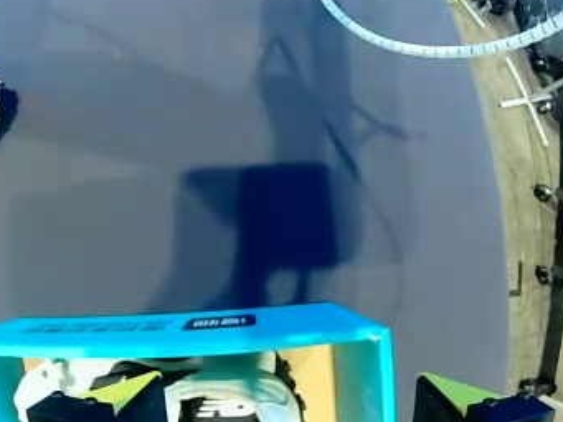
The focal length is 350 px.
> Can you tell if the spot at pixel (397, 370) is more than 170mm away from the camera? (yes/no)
yes
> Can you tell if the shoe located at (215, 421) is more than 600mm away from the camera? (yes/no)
no
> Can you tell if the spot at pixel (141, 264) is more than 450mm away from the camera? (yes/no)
no
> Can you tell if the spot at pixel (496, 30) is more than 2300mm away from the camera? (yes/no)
no
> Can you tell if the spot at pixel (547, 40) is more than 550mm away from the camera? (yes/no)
yes
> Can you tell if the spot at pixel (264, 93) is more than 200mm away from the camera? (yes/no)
yes
